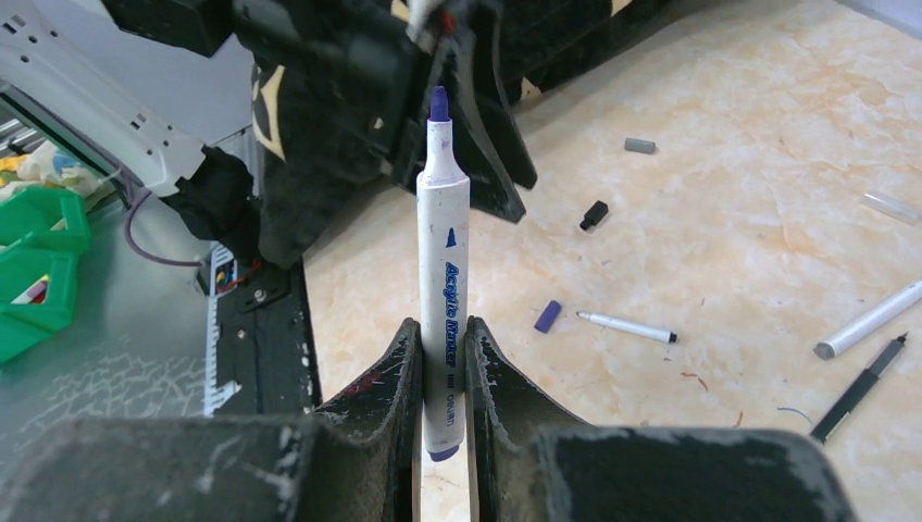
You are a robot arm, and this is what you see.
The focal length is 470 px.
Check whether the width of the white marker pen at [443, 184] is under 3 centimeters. yes
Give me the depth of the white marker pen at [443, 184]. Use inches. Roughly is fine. The camera is 4 inches from the white marker pen at [443, 184].
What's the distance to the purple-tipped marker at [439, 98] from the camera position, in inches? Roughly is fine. The camera is 4 inches from the purple-tipped marker at [439, 98].
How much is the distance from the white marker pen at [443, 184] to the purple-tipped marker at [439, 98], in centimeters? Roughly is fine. Approximately 2 centimeters.
